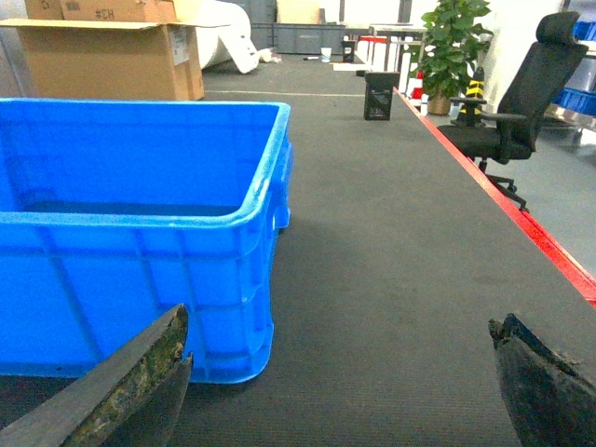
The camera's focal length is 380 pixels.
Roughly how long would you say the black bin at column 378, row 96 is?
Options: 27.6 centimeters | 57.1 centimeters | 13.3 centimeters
13.3 centimeters
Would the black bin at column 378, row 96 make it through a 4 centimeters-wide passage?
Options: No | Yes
No
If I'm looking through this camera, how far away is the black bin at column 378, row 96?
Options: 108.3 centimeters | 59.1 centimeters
108.3 centimeters
